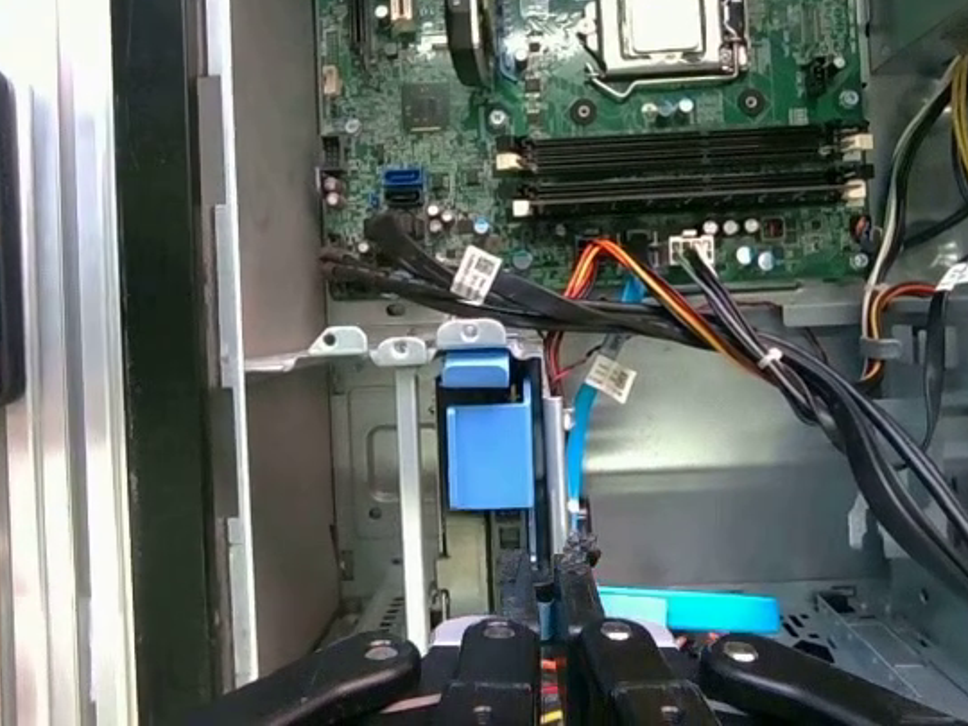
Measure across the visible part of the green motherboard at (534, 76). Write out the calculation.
Actual span ≈ 24.3 cm
Edges: (321, 76), (859, 76)
Apparent span = 859 − 321 = 538 px
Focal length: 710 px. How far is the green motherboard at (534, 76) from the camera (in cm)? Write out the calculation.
Distance from the camera = focal length × actual span / apparent span = 710 × 24.3 / 538 = 32.1 cm
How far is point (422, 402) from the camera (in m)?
0.185
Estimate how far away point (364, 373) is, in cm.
33.6
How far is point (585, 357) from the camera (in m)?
0.285
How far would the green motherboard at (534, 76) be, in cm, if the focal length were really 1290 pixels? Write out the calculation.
Distance from the camera = focal length × actual span / apparent span = 1290 × 24.3 / 538 = 58.3 cm
